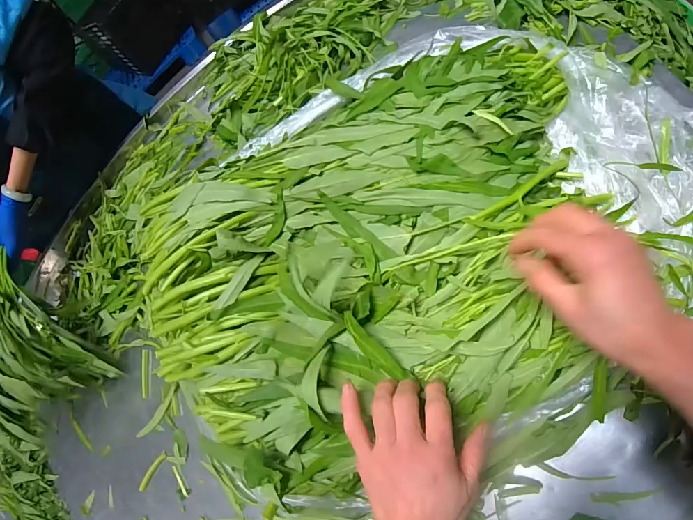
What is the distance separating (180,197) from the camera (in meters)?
0.454

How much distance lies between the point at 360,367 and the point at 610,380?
24.4 cm

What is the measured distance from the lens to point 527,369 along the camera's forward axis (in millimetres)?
332

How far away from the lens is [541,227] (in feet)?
0.895

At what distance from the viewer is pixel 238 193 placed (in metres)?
0.430

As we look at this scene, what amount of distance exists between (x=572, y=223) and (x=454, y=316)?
15.5cm

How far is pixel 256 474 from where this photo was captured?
0.343m

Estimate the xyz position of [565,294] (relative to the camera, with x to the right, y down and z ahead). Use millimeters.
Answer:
(140, 22, 250)

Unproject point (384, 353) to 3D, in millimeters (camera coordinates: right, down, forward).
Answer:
(32, 81, 369)

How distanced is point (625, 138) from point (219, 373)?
0.482 m

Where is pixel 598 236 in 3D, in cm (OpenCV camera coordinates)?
(15.8, -1.8, 23.9)

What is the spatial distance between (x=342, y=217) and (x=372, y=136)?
9.5 centimetres

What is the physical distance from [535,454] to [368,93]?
436mm

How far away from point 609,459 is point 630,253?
0.864ft

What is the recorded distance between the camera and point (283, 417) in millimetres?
348

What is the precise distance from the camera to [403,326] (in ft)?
1.293

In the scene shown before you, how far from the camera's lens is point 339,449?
1.182 ft

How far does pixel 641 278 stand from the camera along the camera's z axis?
0.721 feet
